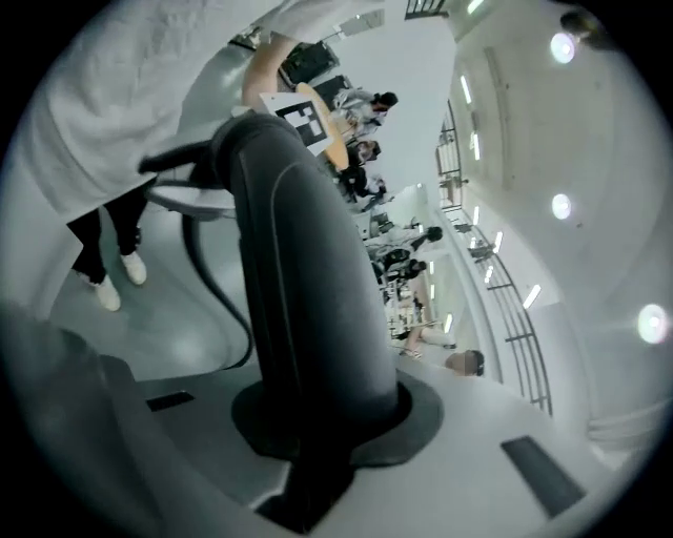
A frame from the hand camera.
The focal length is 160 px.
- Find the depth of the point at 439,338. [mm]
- Approx. 1118 mm.
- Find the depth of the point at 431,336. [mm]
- Approx. 1148 mm.
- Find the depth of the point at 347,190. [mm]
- Approx. 4048 mm.
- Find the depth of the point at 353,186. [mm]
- Approx. 3895 mm.
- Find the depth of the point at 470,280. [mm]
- Approx. 3241 mm.
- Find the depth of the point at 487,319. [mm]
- Approx. 2501 mm.
